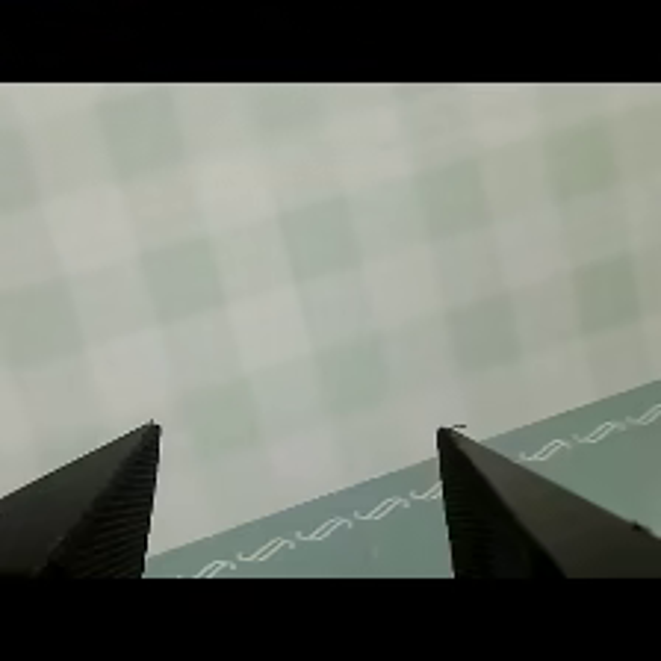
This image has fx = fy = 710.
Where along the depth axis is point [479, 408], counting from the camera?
Approx. 41.0 centimeters.
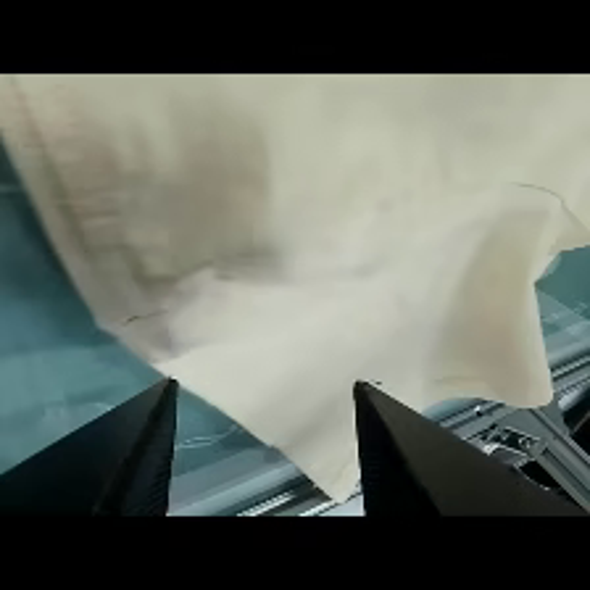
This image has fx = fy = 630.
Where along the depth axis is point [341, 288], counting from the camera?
Approx. 21.3 centimeters.
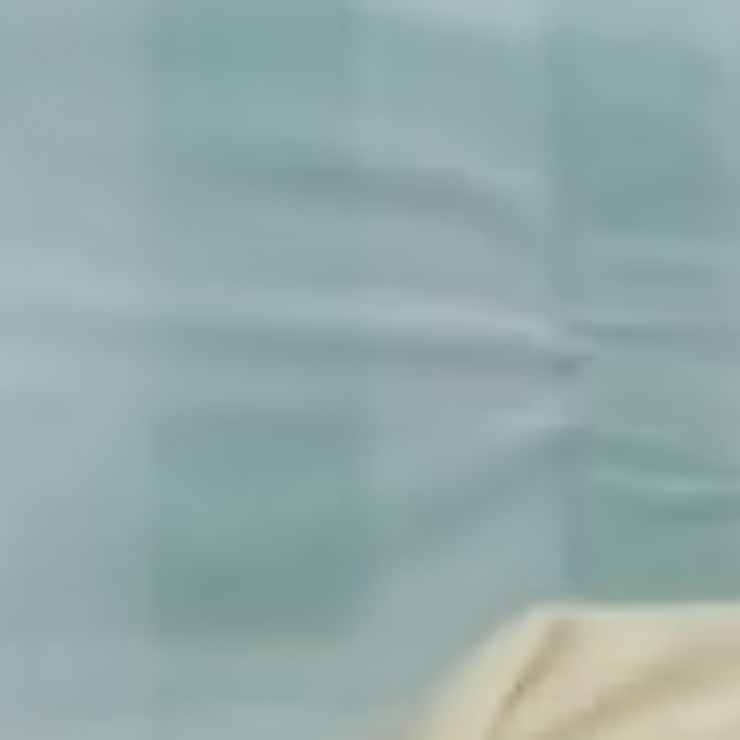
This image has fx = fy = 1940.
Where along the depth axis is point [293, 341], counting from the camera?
Approx. 33.1 centimeters.
